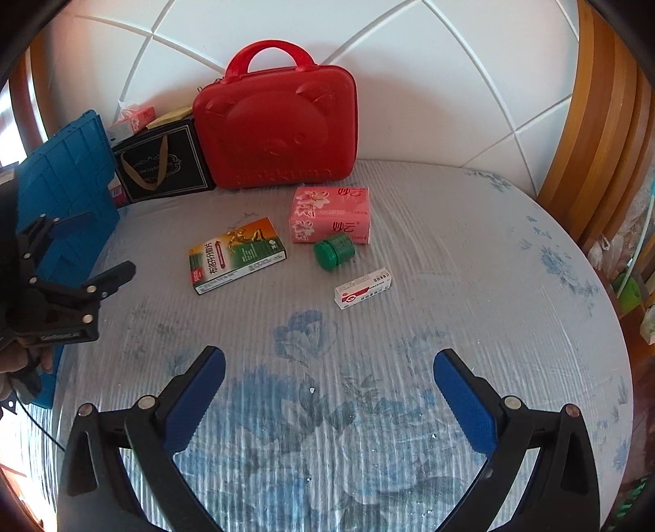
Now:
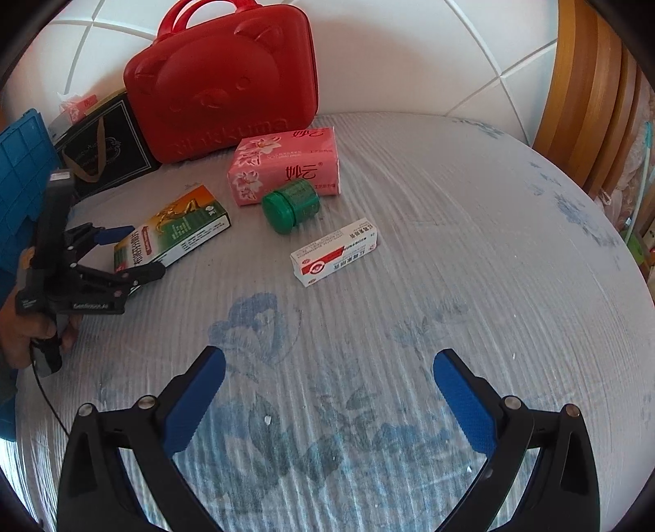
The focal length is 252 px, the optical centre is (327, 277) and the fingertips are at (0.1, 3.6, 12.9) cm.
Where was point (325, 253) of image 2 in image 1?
[357, 290]
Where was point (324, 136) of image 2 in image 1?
[361, 197]
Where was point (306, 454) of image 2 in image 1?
[334, 412]
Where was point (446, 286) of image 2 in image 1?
[432, 318]
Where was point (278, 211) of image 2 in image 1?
[326, 255]
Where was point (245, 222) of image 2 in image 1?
[298, 256]
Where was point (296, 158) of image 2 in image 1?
[341, 216]
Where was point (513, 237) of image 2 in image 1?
[491, 285]
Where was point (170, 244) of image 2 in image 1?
[240, 264]
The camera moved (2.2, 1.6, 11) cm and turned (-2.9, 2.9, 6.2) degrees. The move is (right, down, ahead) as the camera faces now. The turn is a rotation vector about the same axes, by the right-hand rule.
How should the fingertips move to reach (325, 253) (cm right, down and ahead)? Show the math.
Match in image 1: (357, 290)
Lens distortion: small
With the camera's turn undone = (357, 290) rotated by (2.9, -2.9, -6.2) degrees = (345, 275)
Shift in y = 275 - 253 = 22 px
Pixels from centre = 275 - 277 = -2 px
Depth = (focal length * move down - pixels from centre * move ahead) / shift = (252 * 1.6 - (-2) * 11) / 22 = (403.2 - (-22)) / 22 = 425.2 / 22 = 19.3 cm
Right of the camera = (x - centre x) * depth / focal length = (325 - 327) * 19.3 / 252 = -0.2 cm
Down from the camera = (y - centre y) * depth / focal length = (253 - 277) * 19.3 / 252 = -1.8 cm
From the fingertips = (right, down, depth) - fingertips = (-0.2, -1.8, 19.3) - (0.1, 3.6, 12.9) = (-0.3, -5.4, 6.4) cm
Between the fingers? no
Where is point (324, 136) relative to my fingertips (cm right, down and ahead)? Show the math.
Match in image 1: (361, 197)
Lens distortion: too large to triangulate
Depth ≈ 25.0 cm
Right of the camera ≈ -0.4 cm
Down from the camera ≈ -15.7 cm
From the fingertips = (right, down, depth) - fingertips = (-0.4, -15.7, 25.0) - (0.1, 3.6, 12.9) = (-0.5, -19.3, 12.1) cm
Between the fingers? no
